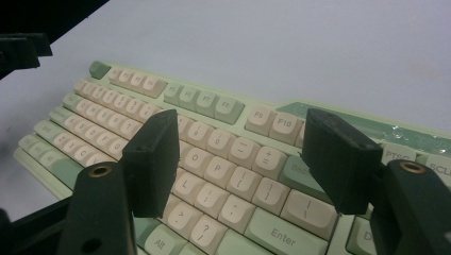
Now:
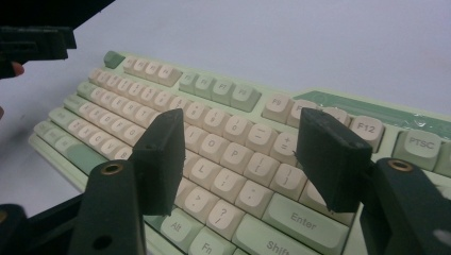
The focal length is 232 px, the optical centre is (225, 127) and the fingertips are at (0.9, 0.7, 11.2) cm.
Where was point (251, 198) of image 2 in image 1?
[233, 214]
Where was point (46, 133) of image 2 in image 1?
[31, 147]
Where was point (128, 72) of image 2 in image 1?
[113, 83]
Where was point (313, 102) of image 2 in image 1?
[293, 115]
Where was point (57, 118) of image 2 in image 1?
[43, 132]
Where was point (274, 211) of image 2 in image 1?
[255, 227]
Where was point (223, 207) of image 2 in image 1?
[206, 223]
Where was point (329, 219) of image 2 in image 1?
[309, 234]
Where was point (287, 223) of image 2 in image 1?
[268, 239]
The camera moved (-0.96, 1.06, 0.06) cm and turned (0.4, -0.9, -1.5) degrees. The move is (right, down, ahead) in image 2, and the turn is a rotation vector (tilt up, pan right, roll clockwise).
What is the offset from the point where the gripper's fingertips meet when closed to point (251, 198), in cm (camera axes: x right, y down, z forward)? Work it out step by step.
Same point in image 1: (233, 214)
Lens distortion: small
Corrected for the turn = (233, 214) rotated by (-0.4, 0.9, 1.5) degrees = (234, 216)
Parallax in y = 216 - 198 = 18 px
Pixels from centre = 216 - 127 = 89 px
Depth = (focal length · move down - pixels from centre · move ahead) / parallax = (232 · 1.06 - 89 · 0.06) / 18 = (245.92 - 5.34) / 18 = 240.58 / 18 = 13.4 cm
Right of the camera = (x - centre x) · depth / focal length = (251 - 225) · 13.4 / 232 = 1.5 cm
Down from the camera = (y - centre y) · depth / focal length = (198 - 127) · 13.4 / 232 = 4.1 cm
Offset = (right, down, depth) - fingertips = (1.5, 4.1, 13.4) - (0.9, 0.7, 11.2) = (0.6, 3.4, 2.2) cm
Between the fingers? no
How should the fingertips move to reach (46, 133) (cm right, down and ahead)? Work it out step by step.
Same point in image 1: (31, 147)
Lens distortion: small, but the shift is too small to rely on once the turn is undone
Depth by eye ≈ 22.2 cm
Right of the camera ≈ -17.3 cm
Down from the camera ≈ 0.6 cm
Offset = (right, down, depth) - fingertips = (-17.3, 0.6, 22.2) - (0.9, 0.7, 11.2) = (-18.2, -0.1, 11.0) cm
Between the fingers? no
